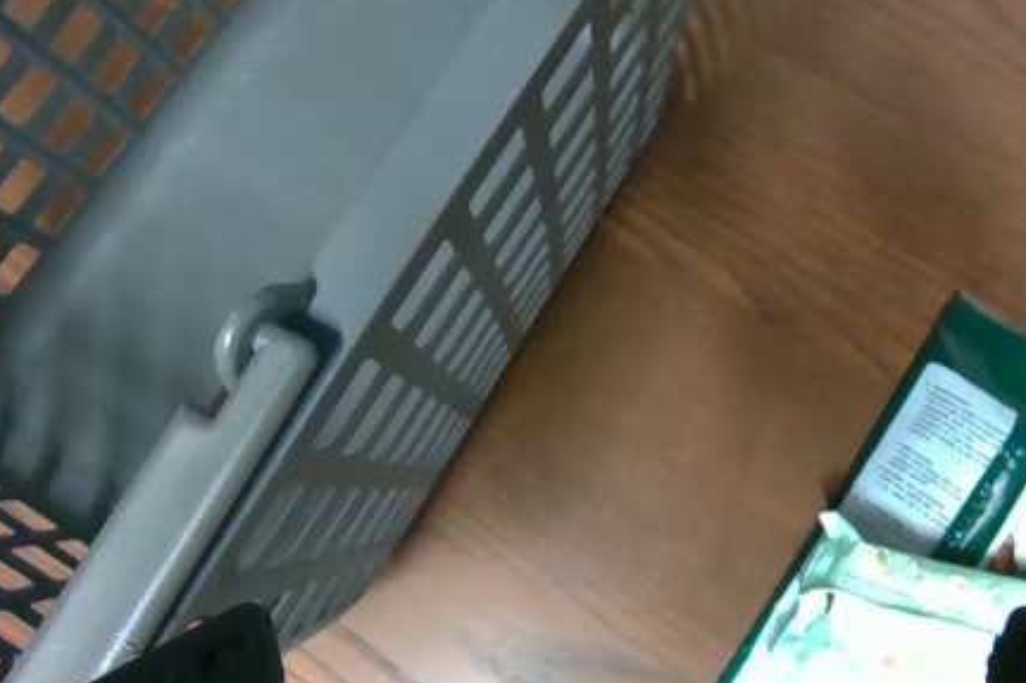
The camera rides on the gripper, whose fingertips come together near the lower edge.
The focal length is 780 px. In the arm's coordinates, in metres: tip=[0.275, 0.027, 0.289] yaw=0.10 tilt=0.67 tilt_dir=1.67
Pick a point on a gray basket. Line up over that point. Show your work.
Gray basket: at (274, 255)
Going straight down, the gripper lands at: (624, 574)
Error right in the picture ≈ -0.184 m
Error up in the picture ≈ 0.159 m
Picture right, in the arm's axes = (cos(yaw), sin(yaw)) = (cos(0.10), sin(0.10)) = (0.995, 0.100)
Picture up, in the arm's axes = (-sin(yaw), cos(yaw)) = (-0.100, 0.995)
Move = error right * picture right + error up * picture up = -0.184 * (0.995, 0.100) + 0.159 * (-0.100, 0.995) = (-0.199, 0.140) m
New position = tip + move = (0.275, 0.027) + (-0.199, 0.140) = (0.076, 0.167) m
Length of the move = sqrt((-0.199)^2 + 0.140^2) = 0.243 m
Lined up before moving (within 0.02 m)? 0.243 >= 0.02, so no
